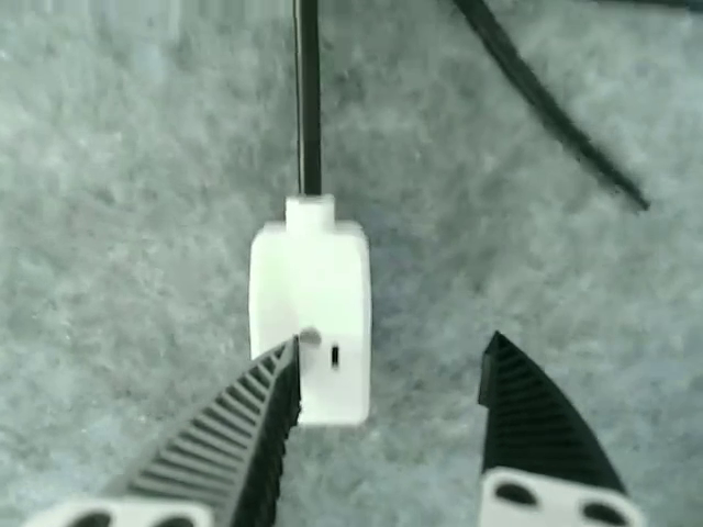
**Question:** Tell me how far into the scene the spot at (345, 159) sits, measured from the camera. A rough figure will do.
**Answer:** About 11 cm.

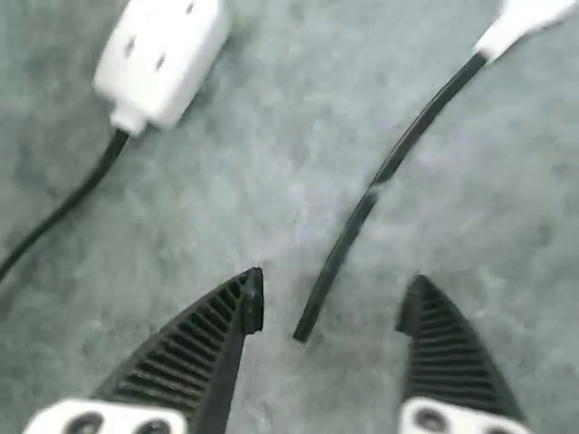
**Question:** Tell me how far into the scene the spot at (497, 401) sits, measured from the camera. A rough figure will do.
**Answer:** About 8 cm.

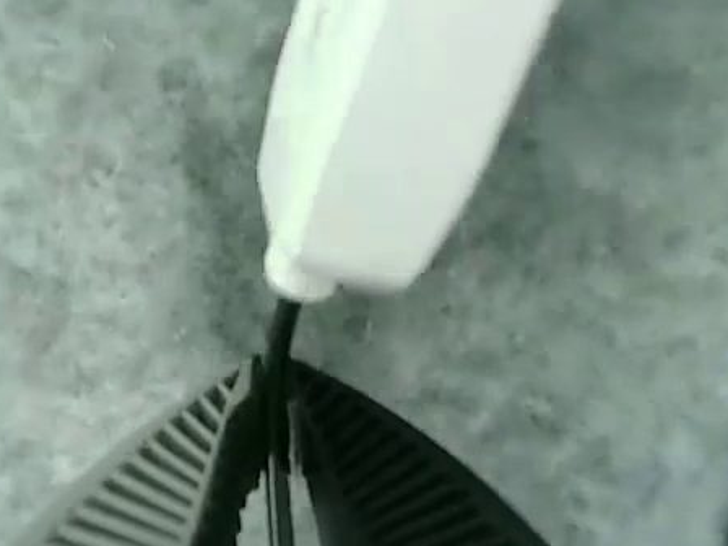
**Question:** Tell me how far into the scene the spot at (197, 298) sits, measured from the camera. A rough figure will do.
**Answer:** About 10 cm.

